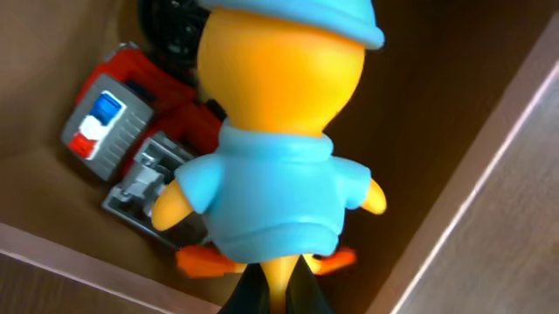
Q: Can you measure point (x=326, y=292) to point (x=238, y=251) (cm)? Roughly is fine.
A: 9 cm
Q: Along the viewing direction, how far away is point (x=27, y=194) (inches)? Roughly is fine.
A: 5 in
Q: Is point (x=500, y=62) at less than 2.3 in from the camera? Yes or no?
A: no
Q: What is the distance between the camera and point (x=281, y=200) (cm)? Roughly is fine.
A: 8 cm
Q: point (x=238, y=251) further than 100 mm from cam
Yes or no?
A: no
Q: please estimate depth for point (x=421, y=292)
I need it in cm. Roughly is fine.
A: 22 cm
